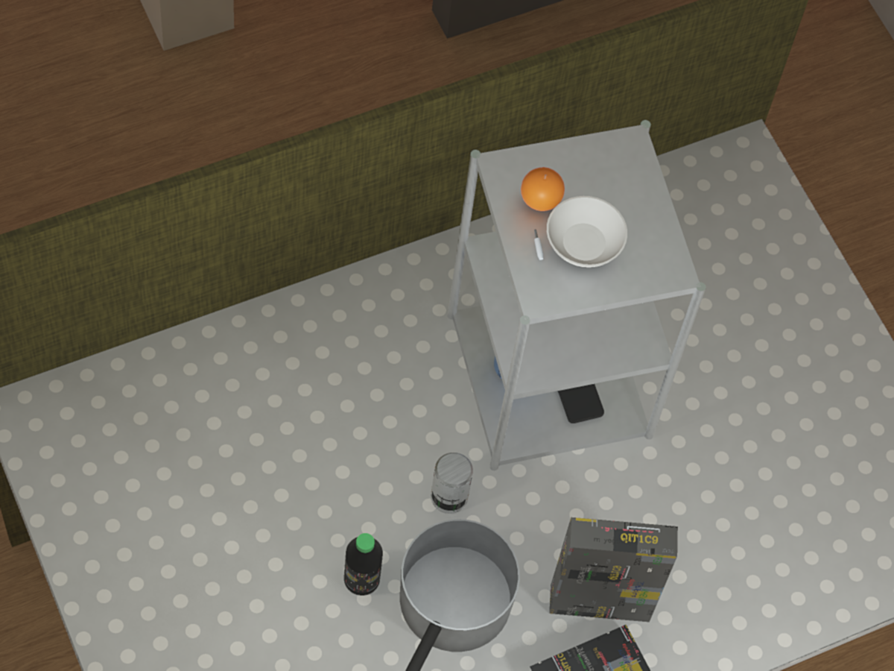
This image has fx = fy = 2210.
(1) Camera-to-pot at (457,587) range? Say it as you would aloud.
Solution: three hundred eighty-two centimetres
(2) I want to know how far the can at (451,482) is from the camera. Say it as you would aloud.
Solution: three hundred seventy-nine centimetres
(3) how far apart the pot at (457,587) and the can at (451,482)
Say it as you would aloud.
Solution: nineteen centimetres
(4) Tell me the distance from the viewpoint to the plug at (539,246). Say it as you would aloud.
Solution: three hundred fifty centimetres
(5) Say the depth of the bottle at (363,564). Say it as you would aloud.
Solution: three hundred seventy centimetres
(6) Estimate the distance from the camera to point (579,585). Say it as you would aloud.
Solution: three hundred sixty-nine centimetres
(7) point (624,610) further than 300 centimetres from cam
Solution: yes
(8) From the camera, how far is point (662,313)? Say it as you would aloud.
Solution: four hundred eleven centimetres
